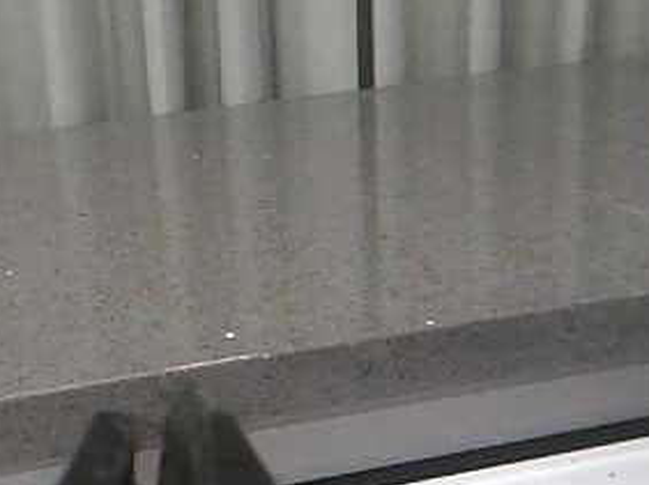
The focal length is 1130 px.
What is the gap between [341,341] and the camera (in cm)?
61.9

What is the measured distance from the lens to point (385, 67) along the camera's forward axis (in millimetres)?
1310

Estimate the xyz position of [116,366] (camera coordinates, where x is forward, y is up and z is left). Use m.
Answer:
(0.594, -0.067, 0.111)

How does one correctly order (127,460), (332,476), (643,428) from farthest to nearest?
(643,428)
(332,476)
(127,460)

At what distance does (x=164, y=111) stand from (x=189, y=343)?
0.647m

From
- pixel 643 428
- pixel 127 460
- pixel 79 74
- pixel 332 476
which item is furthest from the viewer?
pixel 79 74

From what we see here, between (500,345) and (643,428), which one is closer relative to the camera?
(500,345)

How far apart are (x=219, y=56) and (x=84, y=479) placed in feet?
3.881

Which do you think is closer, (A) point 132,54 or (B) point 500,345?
(B) point 500,345

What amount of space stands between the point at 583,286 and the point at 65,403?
1.008ft

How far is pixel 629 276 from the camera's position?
0.696 metres

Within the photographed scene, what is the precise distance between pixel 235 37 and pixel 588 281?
25.60 inches

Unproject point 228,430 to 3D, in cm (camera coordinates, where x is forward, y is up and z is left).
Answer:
(11.1, -1.9, 0.9)

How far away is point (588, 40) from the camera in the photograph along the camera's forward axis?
1407 millimetres

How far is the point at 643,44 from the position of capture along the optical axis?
1431mm

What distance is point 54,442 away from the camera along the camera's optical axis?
57.9 cm

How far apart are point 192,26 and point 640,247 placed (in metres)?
0.651

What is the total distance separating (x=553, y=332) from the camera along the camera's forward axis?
0.659 meters

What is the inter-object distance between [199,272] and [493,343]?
0.647 ft

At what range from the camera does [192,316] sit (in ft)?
2.168

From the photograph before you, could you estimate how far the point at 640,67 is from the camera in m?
1.328

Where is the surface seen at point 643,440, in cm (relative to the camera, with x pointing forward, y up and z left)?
(70.8, -11.7, -18.6)
